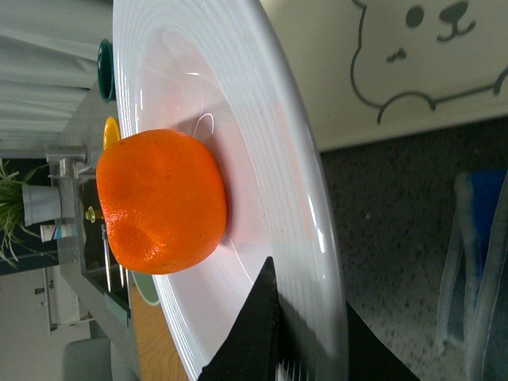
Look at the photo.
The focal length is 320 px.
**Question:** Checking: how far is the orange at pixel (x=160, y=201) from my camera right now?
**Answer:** I'd say 139 millimeters.

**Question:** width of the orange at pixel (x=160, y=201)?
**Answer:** Maybe 58 millimeters.

